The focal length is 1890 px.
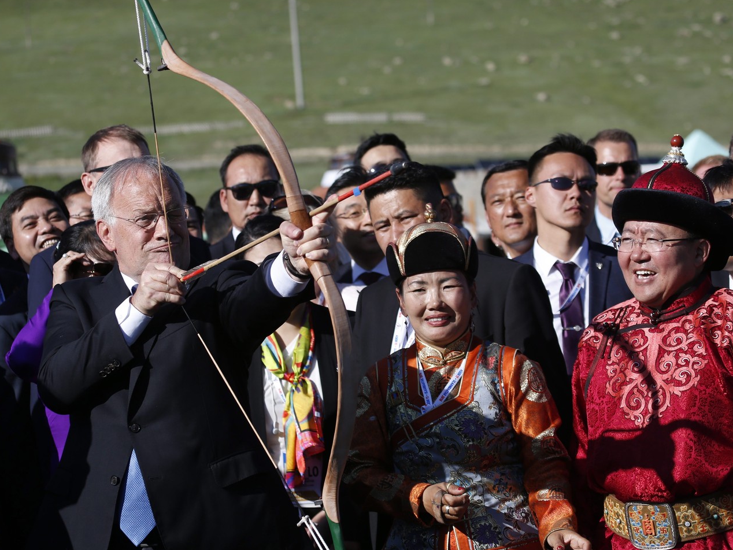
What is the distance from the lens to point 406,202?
26.1 ft

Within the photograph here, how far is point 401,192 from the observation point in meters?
7.97

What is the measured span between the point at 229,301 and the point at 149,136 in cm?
6217

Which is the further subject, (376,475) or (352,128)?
(352,128)

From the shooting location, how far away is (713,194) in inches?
290

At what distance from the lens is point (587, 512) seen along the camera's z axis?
615 cm

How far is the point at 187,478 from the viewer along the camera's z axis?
5.31 metres

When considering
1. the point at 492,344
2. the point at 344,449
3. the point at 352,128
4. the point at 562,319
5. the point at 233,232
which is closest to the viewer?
the point at 344,449

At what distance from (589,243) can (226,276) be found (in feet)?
11.3

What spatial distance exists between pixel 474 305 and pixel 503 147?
6585cm

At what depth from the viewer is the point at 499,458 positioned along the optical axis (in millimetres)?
5984

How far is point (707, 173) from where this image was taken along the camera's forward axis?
7.82 metres

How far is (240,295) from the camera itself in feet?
17.8

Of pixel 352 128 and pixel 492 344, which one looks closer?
pixel 492 344

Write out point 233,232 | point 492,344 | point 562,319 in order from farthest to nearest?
point 233,232 > point 562,319 > point 492,344

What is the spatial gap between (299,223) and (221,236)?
345 inches

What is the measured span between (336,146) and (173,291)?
2671 inches

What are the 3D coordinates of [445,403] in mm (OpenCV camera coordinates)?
(251, 410, 6014)

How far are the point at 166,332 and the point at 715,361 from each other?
163 centimetres

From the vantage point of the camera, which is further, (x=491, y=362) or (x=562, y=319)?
(x=562, y=319)

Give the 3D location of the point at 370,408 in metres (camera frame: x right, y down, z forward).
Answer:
(0.01, 0.44, 6.20)

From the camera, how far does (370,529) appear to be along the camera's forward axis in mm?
7436

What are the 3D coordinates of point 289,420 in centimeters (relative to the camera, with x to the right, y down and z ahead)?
(-30, 56, 732)
